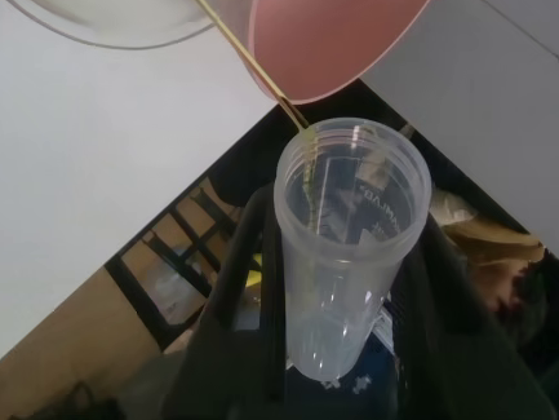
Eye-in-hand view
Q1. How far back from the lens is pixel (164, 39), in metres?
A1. 0.241 m

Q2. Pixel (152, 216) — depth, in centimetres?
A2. 38.7 cm

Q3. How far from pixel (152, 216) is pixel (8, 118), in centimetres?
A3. 18.2 cm

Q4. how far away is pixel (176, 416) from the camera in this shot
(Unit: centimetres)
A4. 6.6 cm

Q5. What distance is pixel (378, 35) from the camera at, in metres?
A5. 0.264 m

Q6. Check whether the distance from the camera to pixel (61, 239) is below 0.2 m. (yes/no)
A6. No

